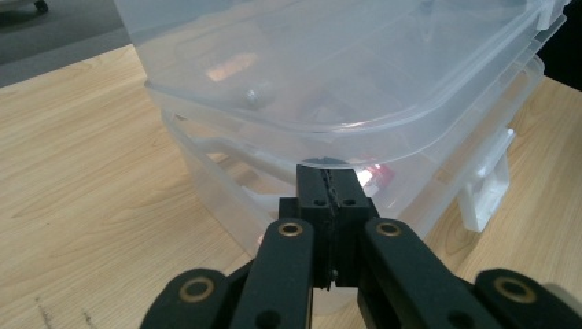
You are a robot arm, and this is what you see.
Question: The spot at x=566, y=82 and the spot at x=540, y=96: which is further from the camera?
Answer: spot at x=566, y=82

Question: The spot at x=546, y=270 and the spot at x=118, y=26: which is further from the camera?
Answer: spot at x=118, y=26

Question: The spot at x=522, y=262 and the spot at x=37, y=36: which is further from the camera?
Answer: spot at x=37, y=36

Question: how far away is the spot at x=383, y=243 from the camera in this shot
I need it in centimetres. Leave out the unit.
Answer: 6.7

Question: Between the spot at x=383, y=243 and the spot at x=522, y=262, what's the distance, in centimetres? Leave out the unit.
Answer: 28.2

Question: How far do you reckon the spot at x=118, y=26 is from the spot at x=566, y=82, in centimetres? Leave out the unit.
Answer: 170.2

